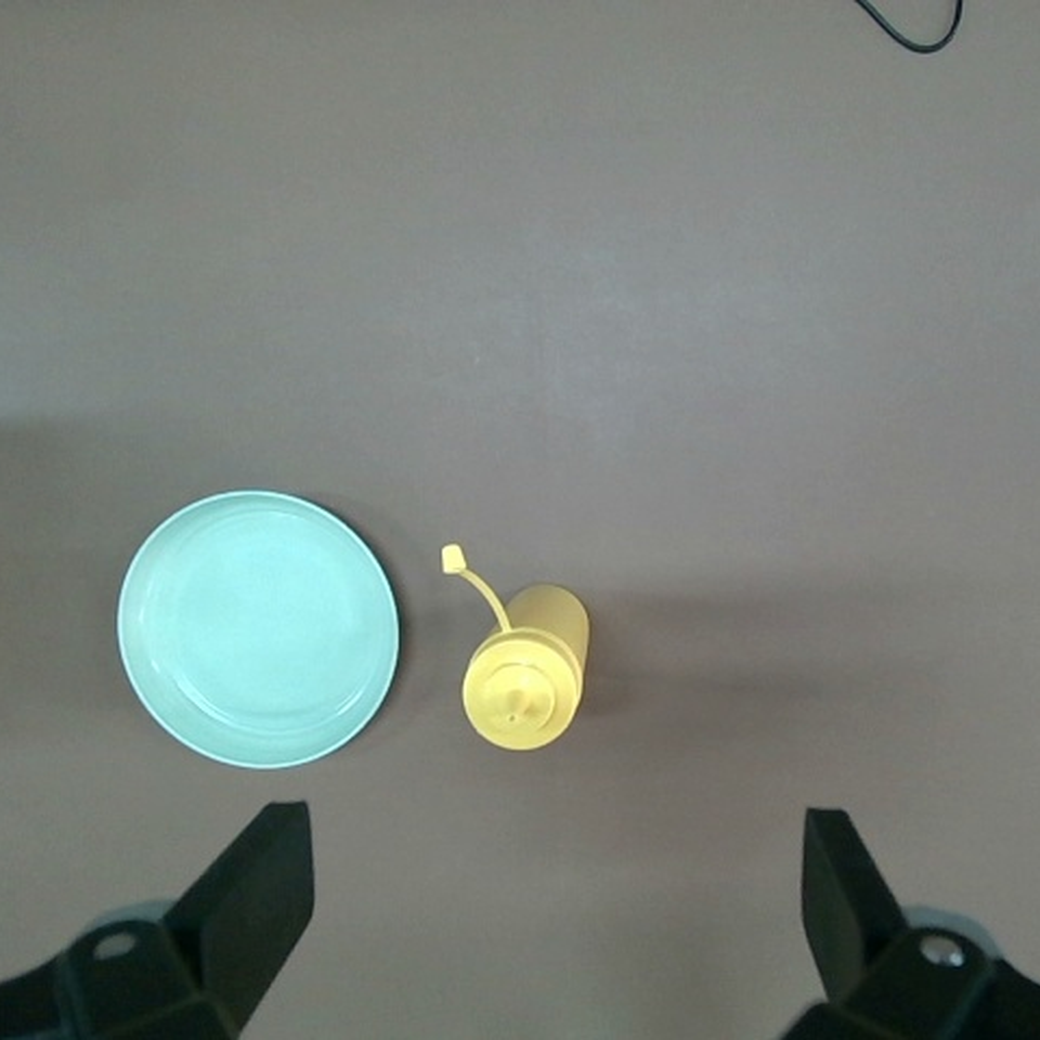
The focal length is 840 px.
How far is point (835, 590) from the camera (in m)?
0.603
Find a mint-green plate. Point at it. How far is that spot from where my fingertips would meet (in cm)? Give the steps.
Where the fingertips would meet: at (565, 828), depth ≈ 16.4 cm
Mint-green plate: at (256, 605), depth ≈ 60.0 cm
Ahead = object depth - fingertip depth = 60.0 - 16.4 = 43.6 cm
Right of the fingertips ≈ -25.1 cm
Down from the fingertips ≈ -0.1 cm
Straight-line distance = √(ahead² + right² + down²) = √(43.6² + (-25.1)² + (-0.1)²) = 50.3 cm
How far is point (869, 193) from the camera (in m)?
0.577
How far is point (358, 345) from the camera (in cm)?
59.0
